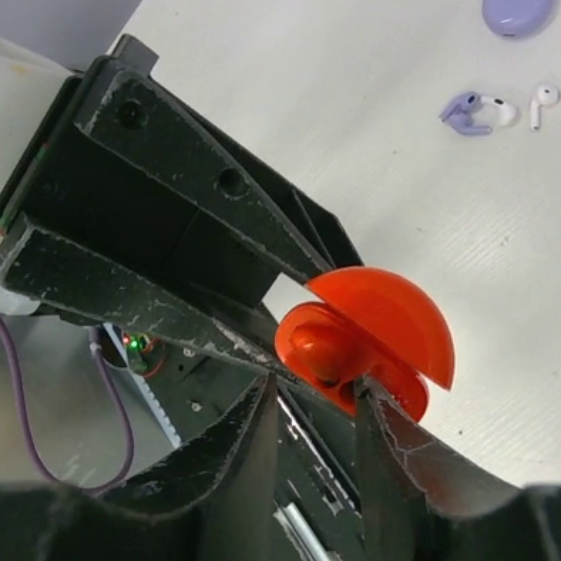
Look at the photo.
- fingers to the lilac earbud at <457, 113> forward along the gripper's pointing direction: 31.2 centimeters
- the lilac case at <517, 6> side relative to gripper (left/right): right
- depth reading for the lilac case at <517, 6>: 39.9 centimeters
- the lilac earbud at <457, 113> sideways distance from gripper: 10.7 centimeters to the right
